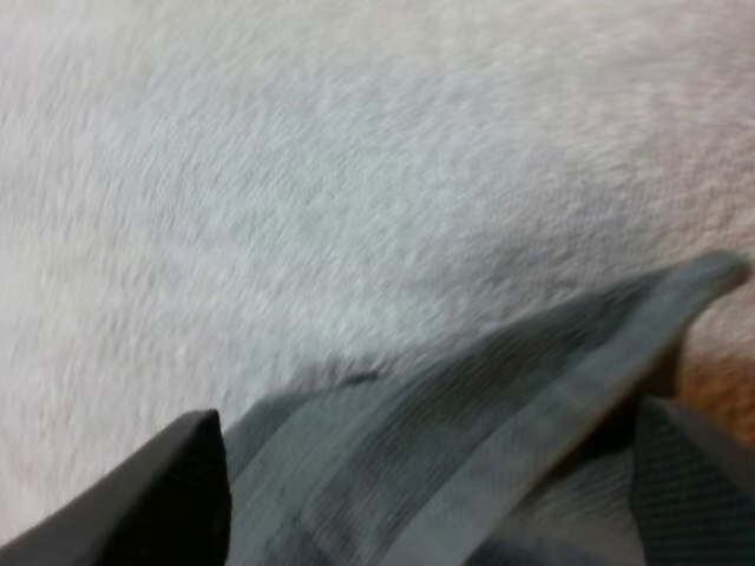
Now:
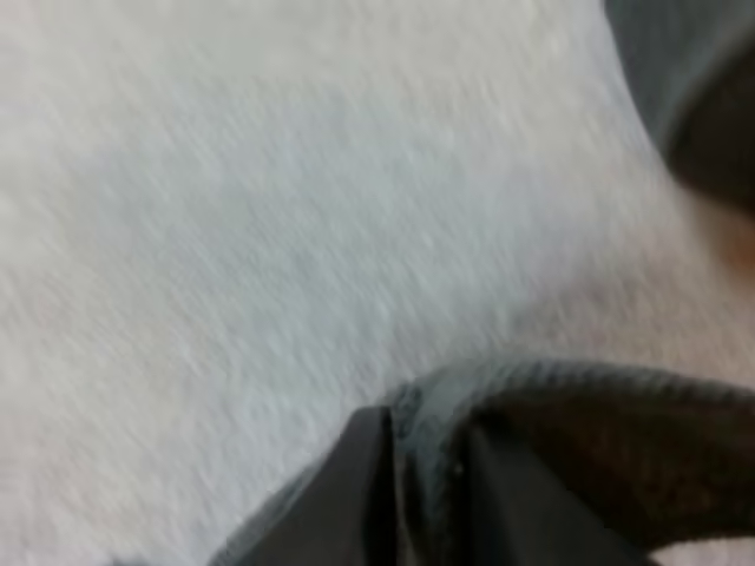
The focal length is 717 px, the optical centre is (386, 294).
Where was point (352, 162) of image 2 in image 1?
out of view
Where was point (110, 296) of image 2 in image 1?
[187, 44]
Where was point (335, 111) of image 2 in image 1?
out of view
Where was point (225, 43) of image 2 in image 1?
out of view
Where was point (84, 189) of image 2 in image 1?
out of view
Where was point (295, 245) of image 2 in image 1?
out of view
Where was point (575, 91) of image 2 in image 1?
out of view
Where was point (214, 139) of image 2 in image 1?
out of view
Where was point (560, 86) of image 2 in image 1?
out of view
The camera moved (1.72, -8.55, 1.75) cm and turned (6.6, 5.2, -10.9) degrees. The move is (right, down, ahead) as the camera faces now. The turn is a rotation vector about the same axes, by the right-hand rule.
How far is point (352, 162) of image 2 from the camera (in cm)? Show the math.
In image 1: out of view, so can't triangulate
Depth ≈ 26.2 cm
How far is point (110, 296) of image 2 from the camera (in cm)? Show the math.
In image 1: (187, 44)
Lens distortion: small
With the camera's turn undone = (187, 44) rotated by (-6.6, -5.2, 10.9) degrees = (167, 89)
Disparity in y = 89 − 296 = -207 px
Pixels from centre = 89 − 294 = -205 px
Depth = (focal length × move down − pixels from centre × move ahead) ÷ disparity = (717 × (-8.55) − (-205) × 1.75) ÷ (-207) = (-6130.35 − (-358.75)) ÷ (-207) = -5771.6 ÷ (-207) = 27.9 cm
